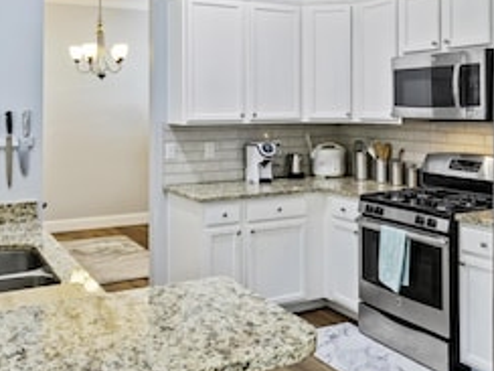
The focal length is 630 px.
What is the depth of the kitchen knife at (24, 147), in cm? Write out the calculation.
Opposite edges: (29, 110), (22, 175)
Actual size across the view ≈ 32.7 cm
Size in pixels = √((29 - 22)² + (175 - 110)²) = 65 px
Depth = focal length × actual size / size in pixels = 630 × 32.7 / 65 = 316.9 cm
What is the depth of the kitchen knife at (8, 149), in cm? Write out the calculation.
Opposite edges: (9, 109), (9, 187)
Actual size across the view ≈ 38.4 cm
Size in pixels = 187 - 109 = 78 px
Depth = focal length × actual size / size in pixels = 630 × 38.4 / 78 = 310.2 cm
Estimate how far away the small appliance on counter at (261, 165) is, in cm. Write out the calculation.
Opposite edges: (261, 141), (261, 183)
Actual size across the view ≈ 30.3 cm
Size in pixels = 183 - 141 = 42 px
Depth = focal length × actual size / size in pixels = 630 × 30.3 / 42 = 454.5 cm
